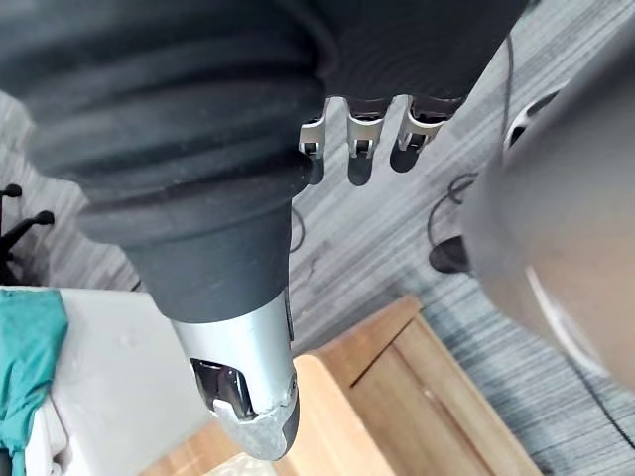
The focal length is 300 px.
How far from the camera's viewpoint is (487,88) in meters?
0.550

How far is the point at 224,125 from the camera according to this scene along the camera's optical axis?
4.0 centimetres

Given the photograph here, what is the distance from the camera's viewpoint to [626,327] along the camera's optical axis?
10.1 centimetres

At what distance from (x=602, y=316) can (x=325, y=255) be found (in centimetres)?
60.7

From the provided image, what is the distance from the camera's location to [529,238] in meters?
0.130

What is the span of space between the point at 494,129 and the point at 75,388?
0.889m

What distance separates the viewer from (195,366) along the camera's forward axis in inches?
2.69

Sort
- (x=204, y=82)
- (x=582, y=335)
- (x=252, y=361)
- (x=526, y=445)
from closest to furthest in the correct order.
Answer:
1. (x=204, y=82)
2. (x=252, y=361)
3. (x=582, y=335)
4. (x=526, y=445)

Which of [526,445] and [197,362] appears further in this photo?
[526,445]

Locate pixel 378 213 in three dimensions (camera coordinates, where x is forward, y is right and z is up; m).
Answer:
(0.649, 0.151, 0.077)

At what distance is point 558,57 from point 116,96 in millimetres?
713

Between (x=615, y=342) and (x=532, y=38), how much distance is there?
64.1 centimetres

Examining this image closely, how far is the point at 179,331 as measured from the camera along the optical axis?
64mm

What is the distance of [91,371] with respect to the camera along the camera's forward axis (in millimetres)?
570

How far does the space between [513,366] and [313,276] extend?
0.426m

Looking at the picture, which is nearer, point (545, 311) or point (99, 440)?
point (545, 311)

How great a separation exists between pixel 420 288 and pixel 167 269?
1.983 feet

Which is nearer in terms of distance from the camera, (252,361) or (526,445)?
(252,361)

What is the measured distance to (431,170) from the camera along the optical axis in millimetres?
595

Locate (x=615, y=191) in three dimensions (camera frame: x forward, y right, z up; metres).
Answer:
(0.090, 0.094, 0.018)

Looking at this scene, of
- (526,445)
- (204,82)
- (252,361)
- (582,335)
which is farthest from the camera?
(526,445)

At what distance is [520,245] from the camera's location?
0.137m

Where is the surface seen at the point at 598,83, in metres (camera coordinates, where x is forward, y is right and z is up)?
(0.094, 0.093, 0.053)
